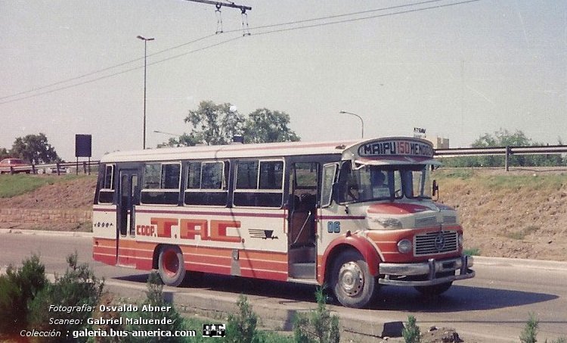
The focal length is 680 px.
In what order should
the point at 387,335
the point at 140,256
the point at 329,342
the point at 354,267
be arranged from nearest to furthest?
the point at 329,342 → the point at 387,335 → the point at 354,267 → the point at 140,256

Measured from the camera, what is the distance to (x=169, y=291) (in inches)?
511

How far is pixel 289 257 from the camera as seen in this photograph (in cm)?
1211

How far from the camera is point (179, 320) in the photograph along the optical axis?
6.48 meters

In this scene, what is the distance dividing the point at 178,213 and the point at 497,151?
56.8ft

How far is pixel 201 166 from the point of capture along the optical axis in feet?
45.4

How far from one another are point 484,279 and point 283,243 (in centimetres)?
553

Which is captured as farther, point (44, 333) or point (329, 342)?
point (44, 333)

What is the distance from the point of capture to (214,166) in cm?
1362

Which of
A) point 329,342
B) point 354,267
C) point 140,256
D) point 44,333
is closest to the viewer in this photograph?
point 329,342

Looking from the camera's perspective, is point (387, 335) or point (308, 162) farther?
point (308, 162)

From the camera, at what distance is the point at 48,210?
38.4 metres

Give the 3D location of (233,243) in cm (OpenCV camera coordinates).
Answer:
(-94, 137, 1302)

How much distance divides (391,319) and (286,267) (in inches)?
113

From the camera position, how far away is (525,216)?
22.6m

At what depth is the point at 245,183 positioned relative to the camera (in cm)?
1298

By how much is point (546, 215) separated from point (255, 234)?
13.1 metres

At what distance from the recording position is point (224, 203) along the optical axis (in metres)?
13.2

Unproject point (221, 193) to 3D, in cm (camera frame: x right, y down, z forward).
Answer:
(-122, 43, 1337)

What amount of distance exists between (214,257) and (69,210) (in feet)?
85.3

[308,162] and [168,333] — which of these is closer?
[168,333]

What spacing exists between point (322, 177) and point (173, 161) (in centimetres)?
391

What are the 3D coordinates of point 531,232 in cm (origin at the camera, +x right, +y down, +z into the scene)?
(779, 190, 2142)
